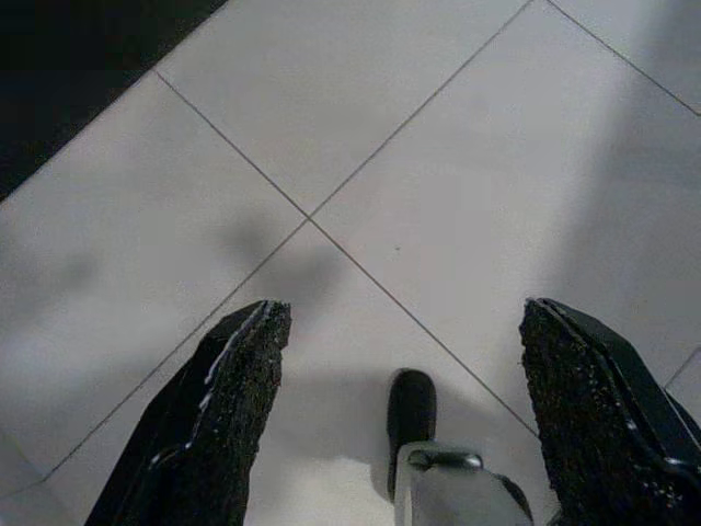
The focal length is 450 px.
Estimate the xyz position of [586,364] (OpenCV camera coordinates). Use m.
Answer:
(0.043, 0.019, 0.082)

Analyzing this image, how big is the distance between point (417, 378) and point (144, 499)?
0.629 m

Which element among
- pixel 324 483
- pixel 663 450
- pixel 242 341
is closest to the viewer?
pixel 663 450

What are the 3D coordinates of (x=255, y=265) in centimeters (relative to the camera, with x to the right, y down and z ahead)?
(-15.9, 0.6, 71.7)

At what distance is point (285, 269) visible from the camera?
72.0 cm

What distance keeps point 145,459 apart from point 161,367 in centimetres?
69.7

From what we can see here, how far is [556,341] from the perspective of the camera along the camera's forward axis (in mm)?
93

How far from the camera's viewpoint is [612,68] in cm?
78.4

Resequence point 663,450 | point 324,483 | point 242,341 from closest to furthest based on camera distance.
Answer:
1. point 663,450
2. point 242,341
3. point 324,483

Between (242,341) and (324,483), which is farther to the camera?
(324,483)

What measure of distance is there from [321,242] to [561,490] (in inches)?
25.74

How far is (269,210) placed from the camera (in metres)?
0.731

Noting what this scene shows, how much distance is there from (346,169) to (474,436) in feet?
1.511

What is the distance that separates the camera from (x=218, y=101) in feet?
2.441

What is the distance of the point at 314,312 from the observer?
2.313ft

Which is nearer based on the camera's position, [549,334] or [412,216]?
[549,334]

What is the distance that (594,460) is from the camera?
7.6cm

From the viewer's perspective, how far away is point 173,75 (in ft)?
2.486

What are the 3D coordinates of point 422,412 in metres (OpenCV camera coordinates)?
(0.097, 0.216, 0.637)

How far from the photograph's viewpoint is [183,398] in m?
0.073

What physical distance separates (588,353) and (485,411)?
0.641 m

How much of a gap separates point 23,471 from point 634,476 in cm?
84.2

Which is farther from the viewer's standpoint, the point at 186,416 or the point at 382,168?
the point at 382,168
